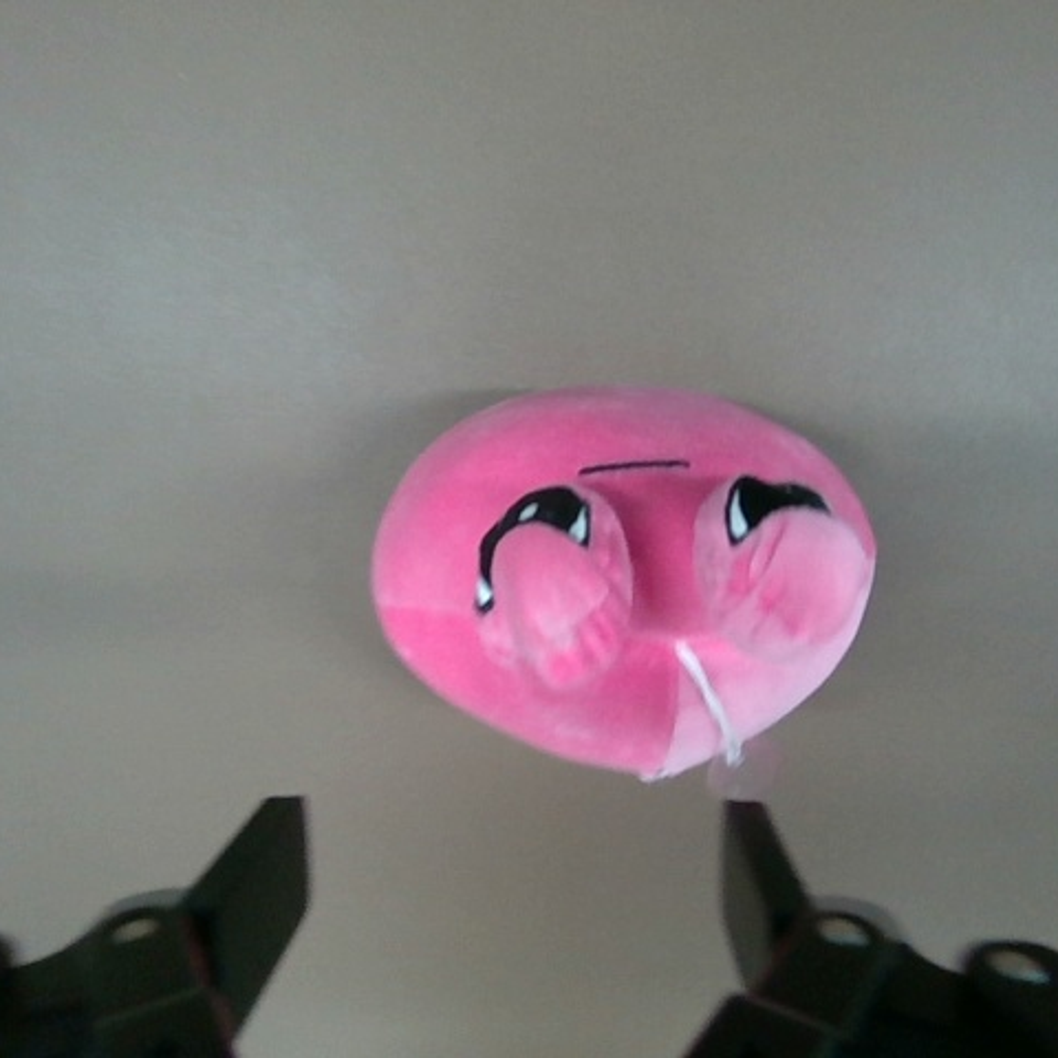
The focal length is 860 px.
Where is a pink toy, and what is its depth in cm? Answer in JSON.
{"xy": [627, 574], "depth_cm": 23.0}
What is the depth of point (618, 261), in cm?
37.8
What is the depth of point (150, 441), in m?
0.39
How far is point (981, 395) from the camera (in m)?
0.40
